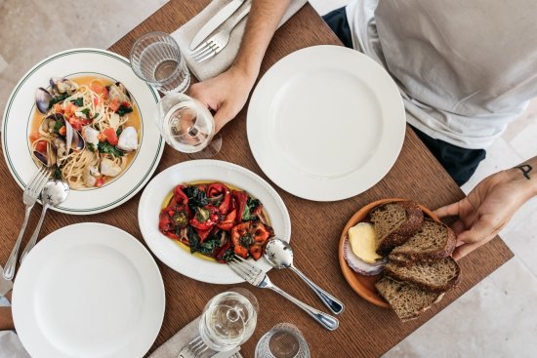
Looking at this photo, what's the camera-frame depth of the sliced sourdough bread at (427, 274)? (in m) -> ~1.178 m
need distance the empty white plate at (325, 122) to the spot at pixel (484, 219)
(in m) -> ~0.314 m
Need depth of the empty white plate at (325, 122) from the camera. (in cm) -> ~122.9 cm
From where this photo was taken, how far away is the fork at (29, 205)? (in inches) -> ~48.0 in
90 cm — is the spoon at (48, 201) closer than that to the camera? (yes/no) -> No
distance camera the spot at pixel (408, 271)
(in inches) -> ~46.1 in
